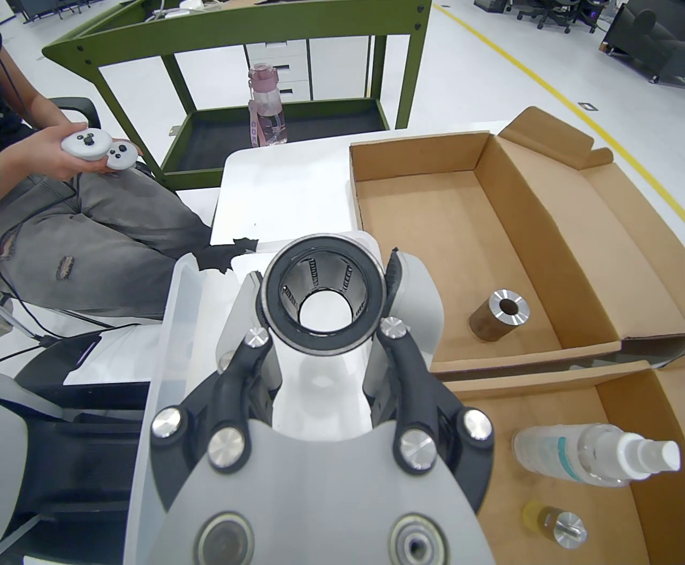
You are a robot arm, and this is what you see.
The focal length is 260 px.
[request] Find the true width of the metal cylinder located at (505, 311).
[reply] 4 cm.
[request] What would the metal cylinder located at (505, 311) measure tip to tip?
[reply] 6 cm.
[request] What's the range from the camera to the metal cylinder located at (505, 311)?
[reply] 26 cm.
